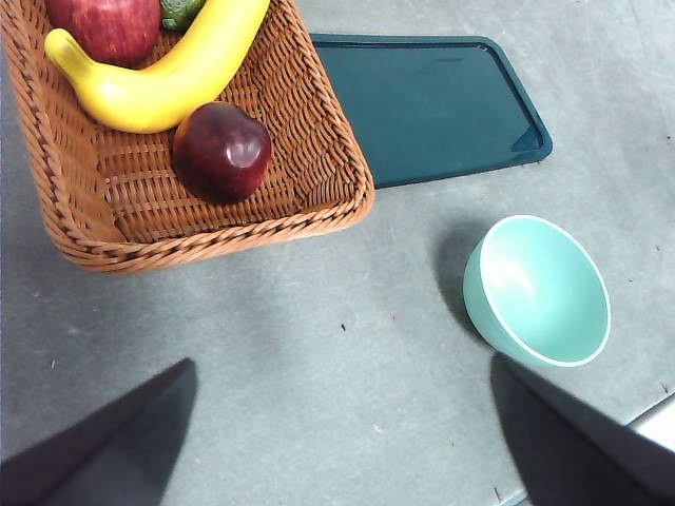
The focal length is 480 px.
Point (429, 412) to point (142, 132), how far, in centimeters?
About 27.5cm.
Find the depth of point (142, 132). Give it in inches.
About 12.3in.
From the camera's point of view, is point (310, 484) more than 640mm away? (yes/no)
No.
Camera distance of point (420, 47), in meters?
About 0.508m.
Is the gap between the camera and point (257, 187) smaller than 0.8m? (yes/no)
Yes.
